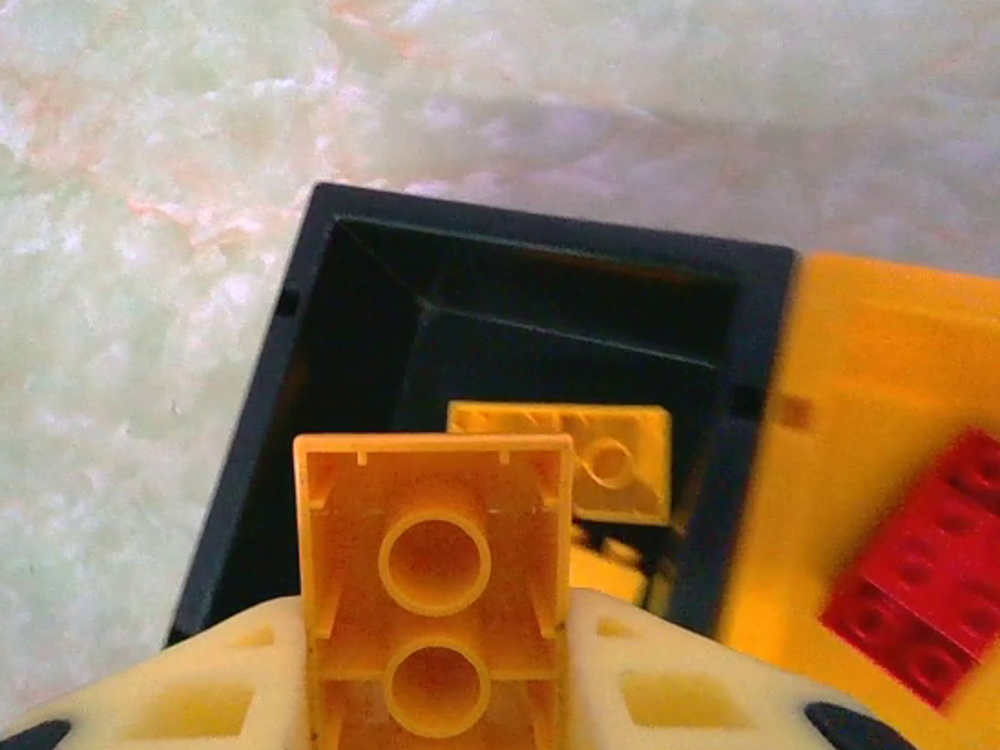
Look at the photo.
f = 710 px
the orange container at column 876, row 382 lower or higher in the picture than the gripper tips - higher
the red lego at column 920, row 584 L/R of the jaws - right
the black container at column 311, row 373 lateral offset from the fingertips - left by 1.3 in
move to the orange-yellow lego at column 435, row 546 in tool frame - right by 0.0 in, then up by 0.5 in, then forward by 0.1 in
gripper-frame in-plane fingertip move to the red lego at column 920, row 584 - right by 4.8 in, then down by 2.0 in
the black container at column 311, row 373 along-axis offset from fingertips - 4.1 in
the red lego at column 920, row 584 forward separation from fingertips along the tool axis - 2.5 in
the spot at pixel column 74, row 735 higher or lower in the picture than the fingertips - lower
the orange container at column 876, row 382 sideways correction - right by 4.7 in
